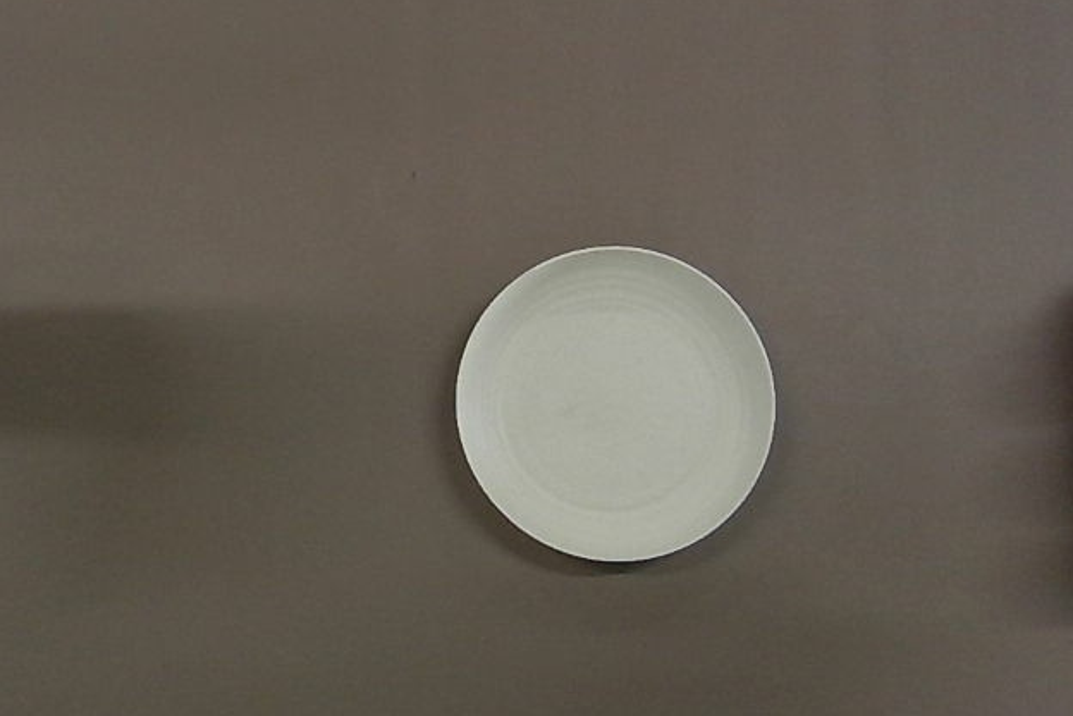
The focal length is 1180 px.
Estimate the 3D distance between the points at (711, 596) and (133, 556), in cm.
41.6
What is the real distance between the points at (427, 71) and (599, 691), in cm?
47.5
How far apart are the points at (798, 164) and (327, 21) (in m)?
0.370
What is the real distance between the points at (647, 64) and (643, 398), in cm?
25.5
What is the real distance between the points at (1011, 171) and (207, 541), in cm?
65.7
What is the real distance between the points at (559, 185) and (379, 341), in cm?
18.0
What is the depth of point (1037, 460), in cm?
85.2
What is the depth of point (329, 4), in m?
0.894
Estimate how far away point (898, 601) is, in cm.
84.3
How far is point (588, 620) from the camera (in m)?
0.843
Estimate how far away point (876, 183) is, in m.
0.882
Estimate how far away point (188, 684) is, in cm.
84.2
